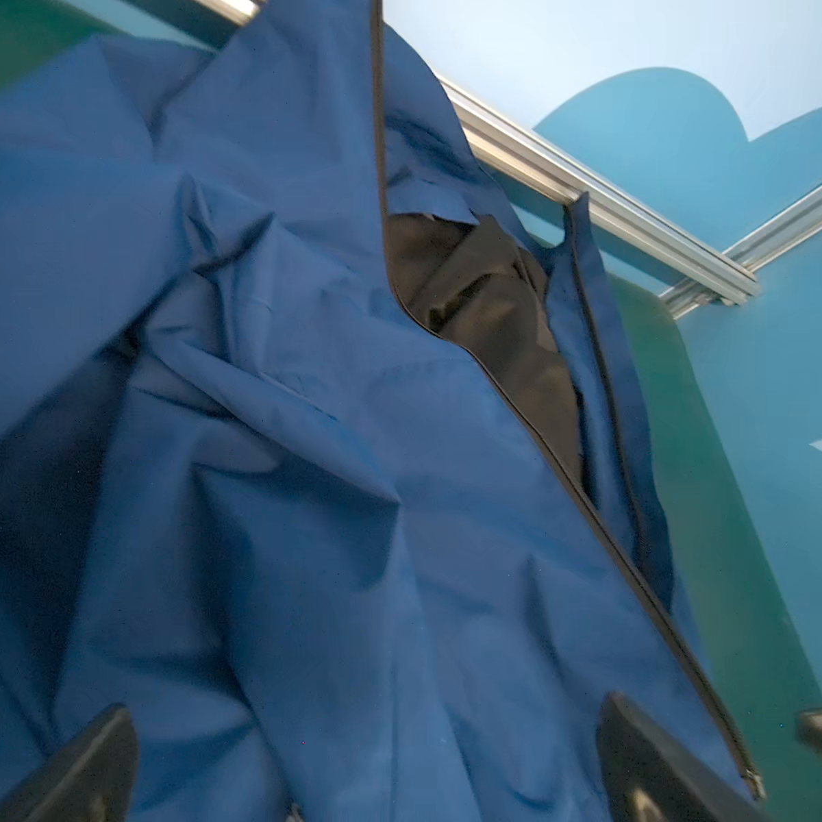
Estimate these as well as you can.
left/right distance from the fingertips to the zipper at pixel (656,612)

Right by 183 mm

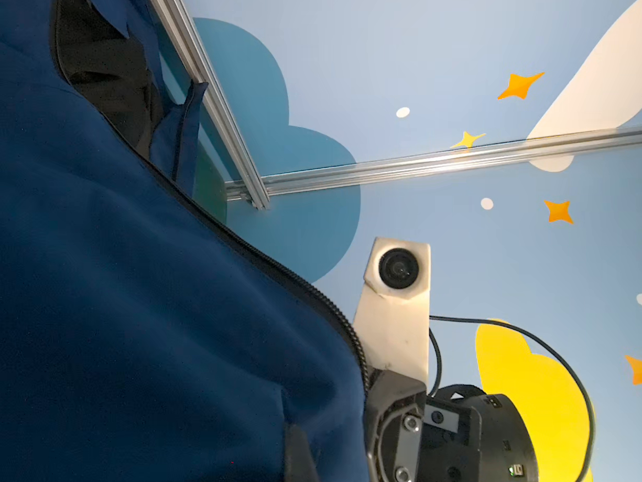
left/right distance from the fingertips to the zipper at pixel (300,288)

Right by 10 mm

